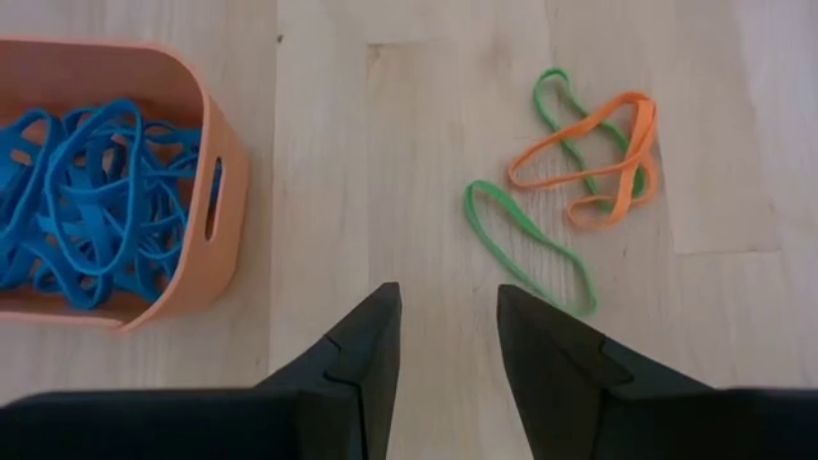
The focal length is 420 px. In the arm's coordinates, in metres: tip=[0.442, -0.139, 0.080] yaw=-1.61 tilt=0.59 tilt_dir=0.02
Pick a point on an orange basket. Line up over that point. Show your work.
Orange basket: at (60, 76)
Spot straight below the gripper: (440, 313)
Error right in the picture ≈ -0.155 m
Error up in the picture ≈ 0.092 m
Picture right, in the arm's axes = (cos(yaw), sin(yaw)) = (cos(-1.61), sin(-1.61)) = (-0.039, -0.999)
Picture up, in the arm's axes = (-sin(yaw), cos(yaw)) = (0.999, -0.039)
Move = error right × picture right + error up × picture up = -0.155 × (-0.039, -0.999) + 0.092 × (0.999, -0.039) = (0.098, 0.151) m
Target = tip + move = (0.442, -0.139) + (0.098, 0.151) = (0.540, 0.012) m
Distance to move = √(0.098² + 0.151²) = 0.180 m
Lined up before the move (within 0.02 m)? 0.180 ≥ 0.02, so no
